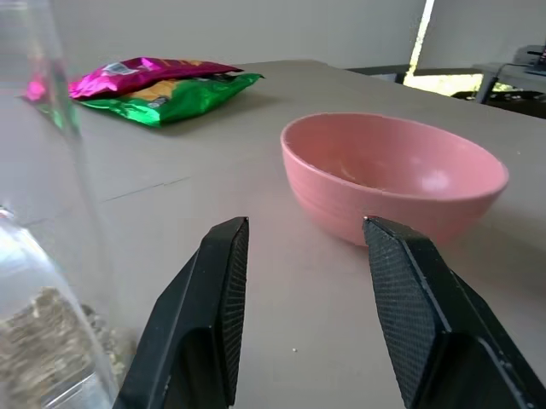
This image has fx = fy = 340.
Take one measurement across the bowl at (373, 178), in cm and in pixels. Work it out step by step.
Physical size ≈ 12.6 cm
Endpoints: (288, 180), (508, 177)
Apparent size = √((508 − 288)² + (180 − 177)²) = 220 px
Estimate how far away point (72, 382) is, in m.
0.126
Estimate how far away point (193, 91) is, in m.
0.391
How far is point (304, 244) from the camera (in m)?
0.205
